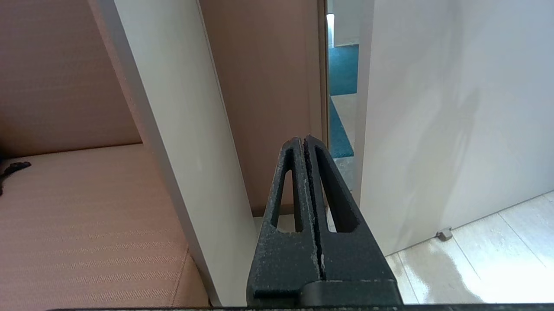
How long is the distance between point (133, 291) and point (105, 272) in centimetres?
7.3

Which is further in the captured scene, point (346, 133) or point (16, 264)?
point (346, 133)

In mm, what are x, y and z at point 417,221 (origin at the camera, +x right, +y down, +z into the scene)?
(424, 186, 850)

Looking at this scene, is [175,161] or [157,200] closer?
[175,161]

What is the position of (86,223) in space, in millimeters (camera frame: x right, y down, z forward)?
(-374, 125, 553)

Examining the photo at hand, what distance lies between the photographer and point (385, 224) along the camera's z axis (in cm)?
81.3

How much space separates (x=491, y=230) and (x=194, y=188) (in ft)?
3.14

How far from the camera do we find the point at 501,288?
0.78m

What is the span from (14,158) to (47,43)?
414 mm

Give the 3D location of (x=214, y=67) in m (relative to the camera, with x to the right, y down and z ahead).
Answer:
(-0.159, -0.234, 0.714)

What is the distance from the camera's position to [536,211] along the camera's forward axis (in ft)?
3.08

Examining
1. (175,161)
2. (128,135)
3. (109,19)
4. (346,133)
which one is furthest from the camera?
(346,133)

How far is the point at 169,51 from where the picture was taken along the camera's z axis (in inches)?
17.68

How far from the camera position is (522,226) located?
35.54 inches

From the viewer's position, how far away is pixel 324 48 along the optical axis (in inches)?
28.38

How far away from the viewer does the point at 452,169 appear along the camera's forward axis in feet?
2.50

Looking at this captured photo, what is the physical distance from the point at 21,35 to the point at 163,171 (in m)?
0.52

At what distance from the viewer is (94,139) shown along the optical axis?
79.4 cm

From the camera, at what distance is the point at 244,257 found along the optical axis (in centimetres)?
82.7

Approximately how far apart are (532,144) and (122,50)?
3.369ft

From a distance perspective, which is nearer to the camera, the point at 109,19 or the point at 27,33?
the point at 109,19

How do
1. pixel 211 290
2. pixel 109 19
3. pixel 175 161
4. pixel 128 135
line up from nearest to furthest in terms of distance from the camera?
pixel 109 19
pixel 175 161
pixel 211 290
pixel 128 135

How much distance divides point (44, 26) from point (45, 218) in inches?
16.03
